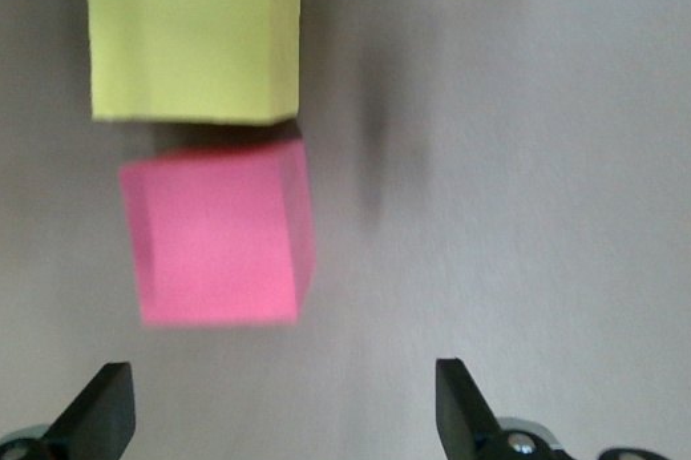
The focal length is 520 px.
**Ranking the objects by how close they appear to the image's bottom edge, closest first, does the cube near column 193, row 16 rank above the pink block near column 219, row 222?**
No.

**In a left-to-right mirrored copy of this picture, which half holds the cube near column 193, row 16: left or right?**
Right.

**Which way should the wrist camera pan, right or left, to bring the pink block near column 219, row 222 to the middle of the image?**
Left.

